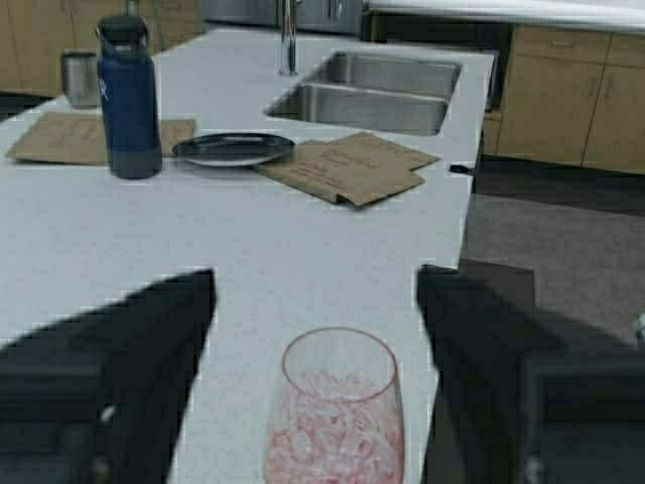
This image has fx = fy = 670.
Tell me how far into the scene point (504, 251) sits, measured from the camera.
9.0 feet
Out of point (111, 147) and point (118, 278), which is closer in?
Point (118, 278)
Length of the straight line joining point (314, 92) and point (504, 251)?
4.6 feet
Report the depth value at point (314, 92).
5.4 feet
